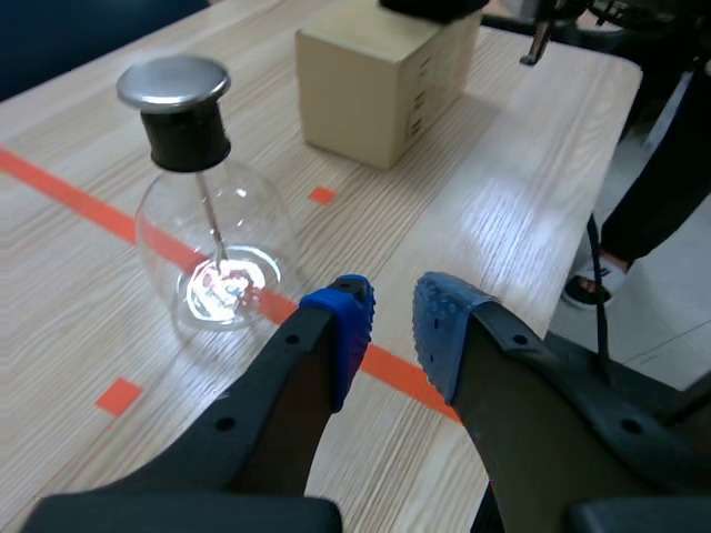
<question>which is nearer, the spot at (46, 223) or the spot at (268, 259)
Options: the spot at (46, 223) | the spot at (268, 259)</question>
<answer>the spot at (268, 259)</answer>
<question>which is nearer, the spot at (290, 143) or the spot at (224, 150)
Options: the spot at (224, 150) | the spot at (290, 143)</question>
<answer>the spot at (224, 150)</answer>
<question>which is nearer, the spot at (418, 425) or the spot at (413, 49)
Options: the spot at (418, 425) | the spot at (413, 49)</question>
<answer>the spot at (418, 425)</answer>
